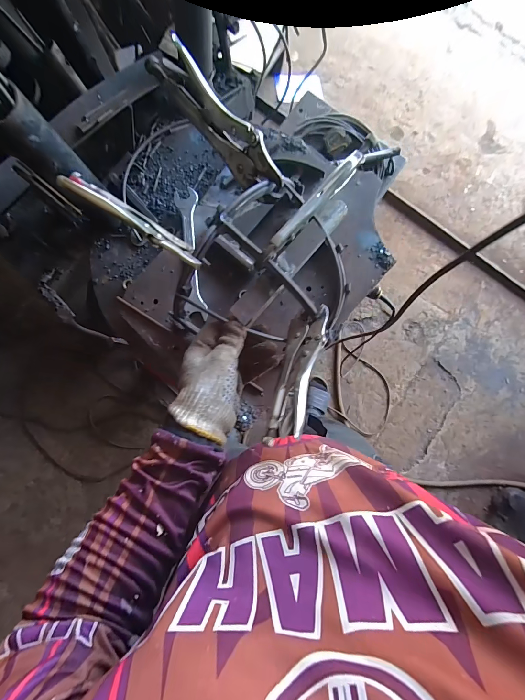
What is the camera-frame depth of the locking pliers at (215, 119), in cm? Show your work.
Edges: (170, 36), (302, 200)
Real span parallel to the image plane ≈ 25.7 cm
Apparent span = √((302 − 170)² + (200 − 36)²) = 211 px
Focal length ≈ 310 px
Distance = focal length × real span / apparent span = 310 × 25.7 / 211 = 37.8 cm
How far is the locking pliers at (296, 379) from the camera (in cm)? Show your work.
Edges: (323, 304), (293, 435)
Real span parallel to the image plane ≈ 15.4 cm
Apparent span = √((323 − 293)² + (435 − 304)²) = 134 px
Distance = focal length × real span / apparent span = 310 × 15.4 / 134 = 35.6 cm
